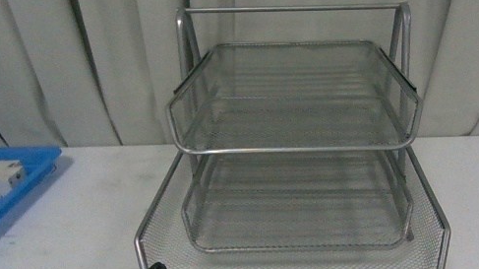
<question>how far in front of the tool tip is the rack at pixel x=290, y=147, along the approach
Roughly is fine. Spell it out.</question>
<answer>two hundred thirty-eight millimetres</answer>
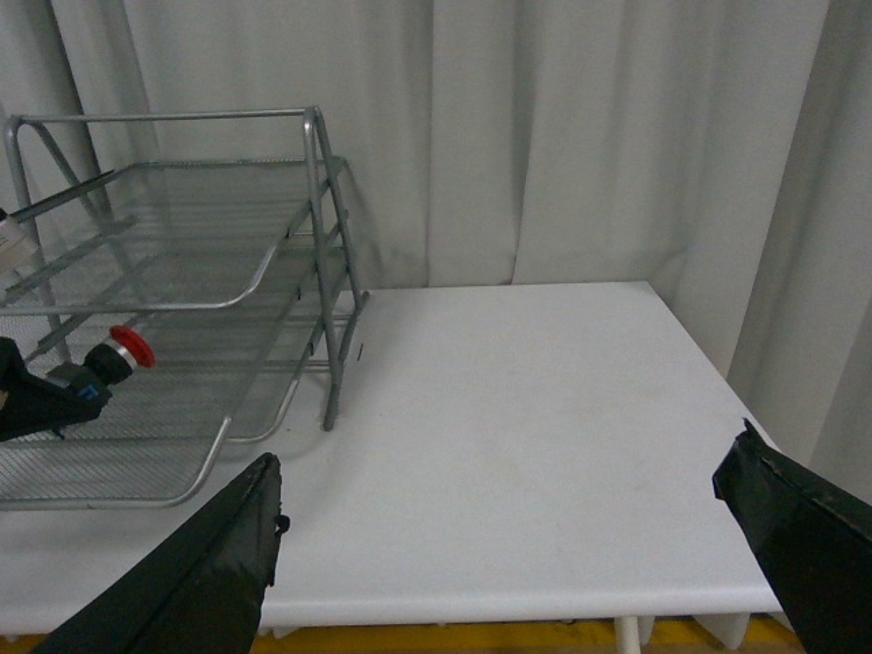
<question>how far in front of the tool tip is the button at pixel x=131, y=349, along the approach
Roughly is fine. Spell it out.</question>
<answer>two hundred thirty-eight millimetres</answer>
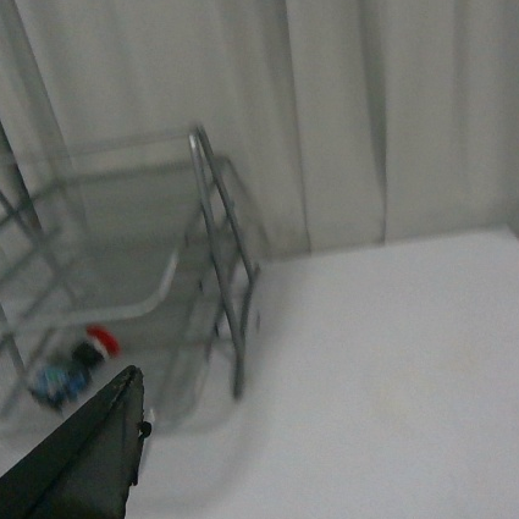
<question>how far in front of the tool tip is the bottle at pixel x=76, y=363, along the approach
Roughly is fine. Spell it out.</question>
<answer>two hundred fifty-one millimetres</answer>
